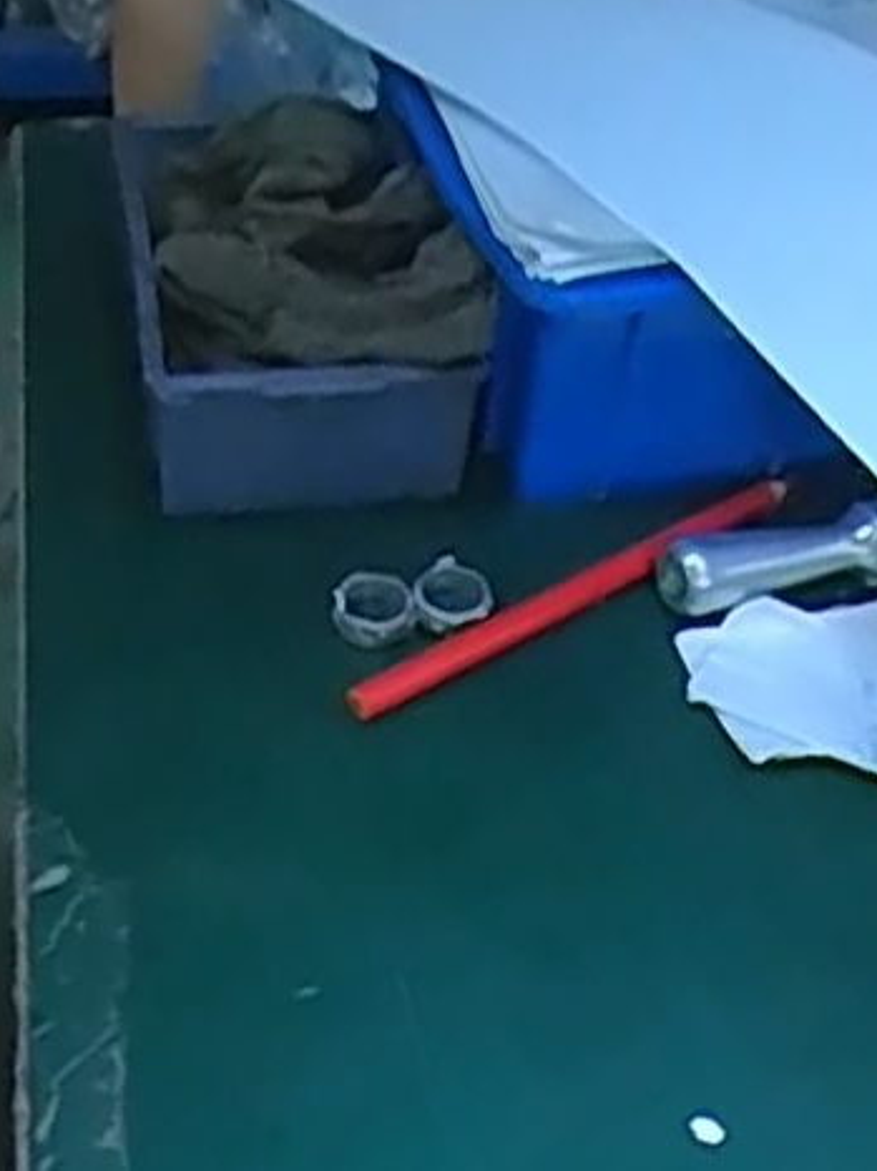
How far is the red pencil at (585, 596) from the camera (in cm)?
44.9
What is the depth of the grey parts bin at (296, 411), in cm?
49.4
